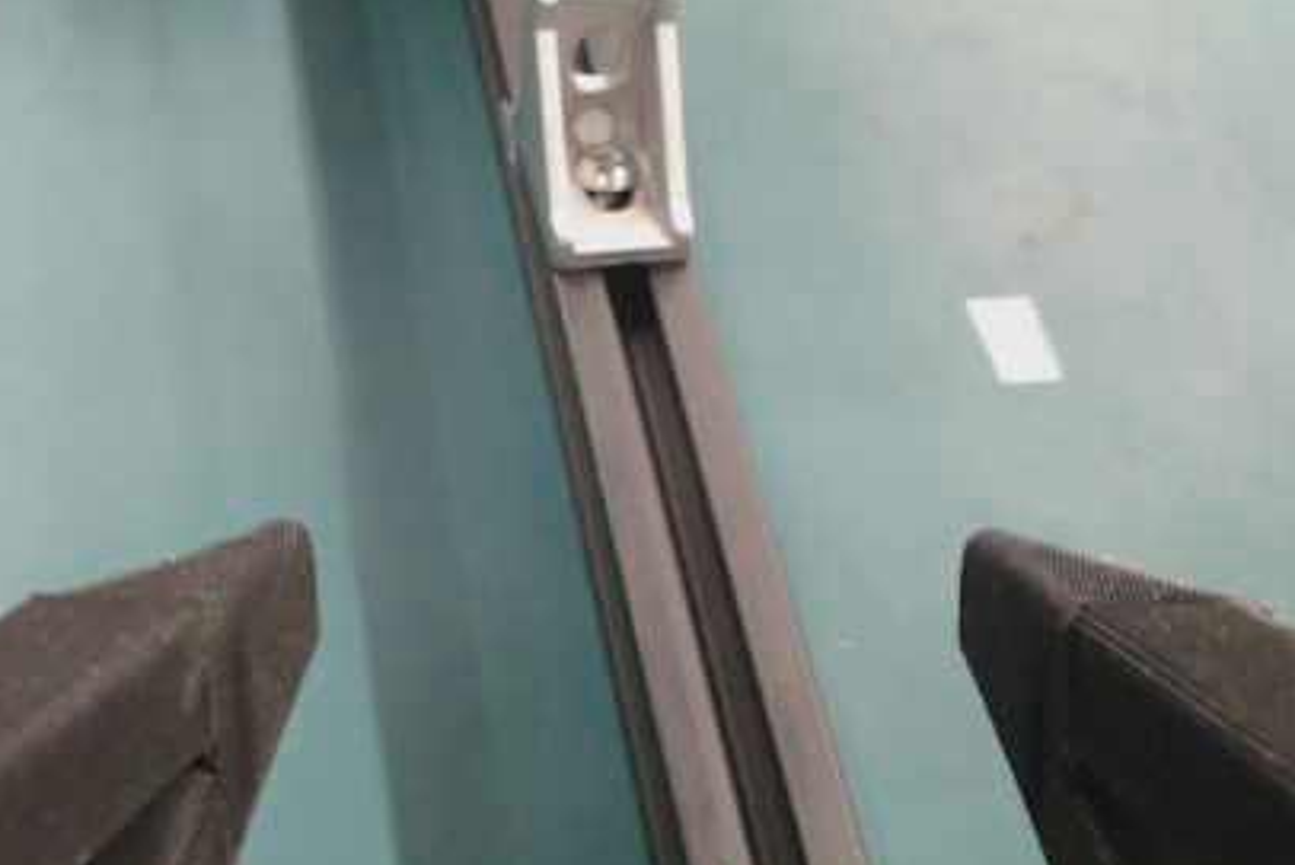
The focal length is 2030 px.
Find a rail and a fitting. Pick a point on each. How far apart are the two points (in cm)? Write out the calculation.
Rail: at (700, 691), depth: about 22.5 cm
Fitting: at (607, 116), depth: about 27.5 cm
Offset in the image plane: about 7.3 cm
Depth offset = 27.5 - 22.5 = 5.0 cm
Total distance = sqrt(offset in the image plane^2 + depth offset^2) = sqrt(7.3^2 + 5.0^2) = 8.8 cm
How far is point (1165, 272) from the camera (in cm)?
33.0
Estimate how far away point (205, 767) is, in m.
0.14
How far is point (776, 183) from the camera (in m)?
0.33
